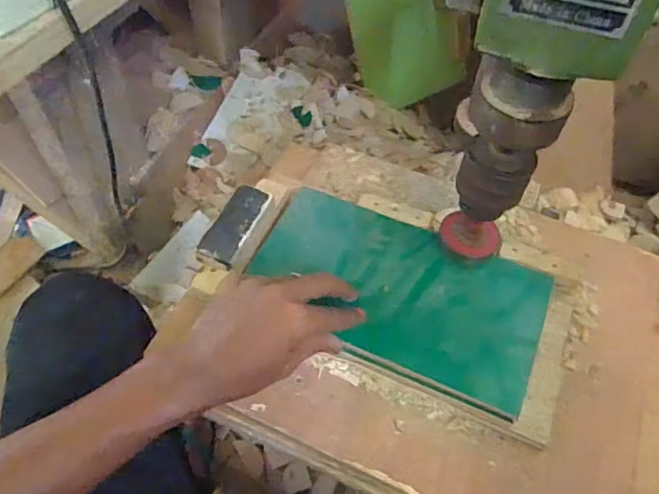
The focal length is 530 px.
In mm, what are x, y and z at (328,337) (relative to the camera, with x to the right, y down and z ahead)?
(-1, 71, 412)

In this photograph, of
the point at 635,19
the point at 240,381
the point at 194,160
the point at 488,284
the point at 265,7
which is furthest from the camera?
the point at 265,7

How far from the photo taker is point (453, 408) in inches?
16.54

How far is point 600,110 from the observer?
866 mm

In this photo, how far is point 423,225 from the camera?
49.1 centimetres

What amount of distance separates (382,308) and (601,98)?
2.124 feet

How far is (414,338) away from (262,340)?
0.132 meters

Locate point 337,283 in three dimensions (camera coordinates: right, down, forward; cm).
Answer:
(0.6, 3.0, 42.2)

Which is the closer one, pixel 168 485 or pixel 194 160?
pixel 168 485

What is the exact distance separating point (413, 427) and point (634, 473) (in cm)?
16.9

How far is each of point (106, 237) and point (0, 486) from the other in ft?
1.653

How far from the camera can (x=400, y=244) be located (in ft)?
1.560

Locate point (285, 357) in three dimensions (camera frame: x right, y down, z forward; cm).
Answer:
(-3.3, 8.1, 38.6)

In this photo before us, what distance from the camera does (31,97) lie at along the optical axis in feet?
1.824

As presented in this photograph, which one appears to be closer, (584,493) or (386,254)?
(584,493)

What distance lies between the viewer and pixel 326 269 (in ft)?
1.493

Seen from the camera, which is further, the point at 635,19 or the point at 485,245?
the point at 485,245

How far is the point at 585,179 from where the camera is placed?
0.908m

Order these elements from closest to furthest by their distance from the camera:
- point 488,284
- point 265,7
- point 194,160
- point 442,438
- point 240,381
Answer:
point 240,381
point 442,438
point 488,284
point 194,160
point 265,7

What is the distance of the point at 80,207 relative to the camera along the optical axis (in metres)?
0.729

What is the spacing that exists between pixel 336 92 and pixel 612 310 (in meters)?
0.597

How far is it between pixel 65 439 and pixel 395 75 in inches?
31.48

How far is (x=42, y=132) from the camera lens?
610 millimetres
